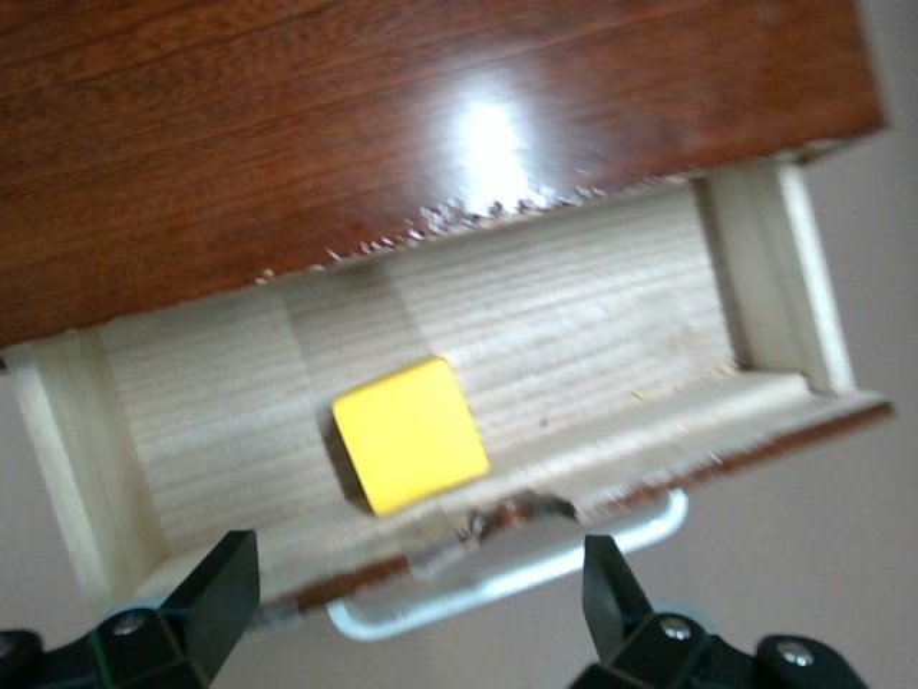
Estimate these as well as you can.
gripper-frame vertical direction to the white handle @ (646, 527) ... Down
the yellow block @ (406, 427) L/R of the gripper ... Left
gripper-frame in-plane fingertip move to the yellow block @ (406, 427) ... Left 1.0 centimetres and up 2.3 centimetres
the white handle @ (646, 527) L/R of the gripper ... Right
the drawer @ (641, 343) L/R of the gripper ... Right
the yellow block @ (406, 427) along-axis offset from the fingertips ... 5.4 centimetres
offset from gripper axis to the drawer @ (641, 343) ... Right 10.2 centimetres and up 4.8 centimetres
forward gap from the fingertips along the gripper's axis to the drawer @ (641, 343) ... 11.9 centimetres
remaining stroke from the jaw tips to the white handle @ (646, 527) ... 8.4 centimetres
